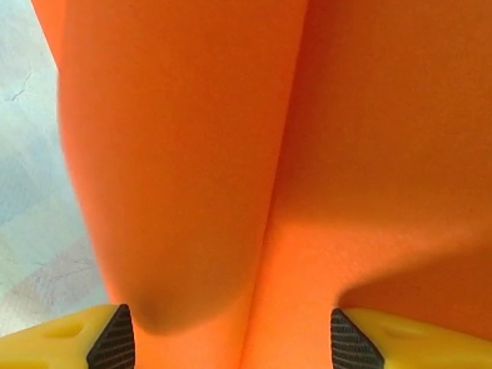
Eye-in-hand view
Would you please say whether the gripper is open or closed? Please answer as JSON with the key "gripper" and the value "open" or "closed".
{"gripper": "open"}
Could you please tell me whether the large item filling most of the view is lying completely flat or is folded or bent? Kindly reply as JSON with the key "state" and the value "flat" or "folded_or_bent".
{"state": "folded_or_bent"}
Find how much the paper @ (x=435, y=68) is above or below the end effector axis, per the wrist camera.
0.054 meters up
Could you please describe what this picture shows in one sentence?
The picture is a close-up of bright orange, sheet-like material with a bend in it, with a pale bluish-white surface at the left and yellow gripper fingers with black ribbed tips at the bottom corners.
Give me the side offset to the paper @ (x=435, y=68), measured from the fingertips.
0.024 meters right
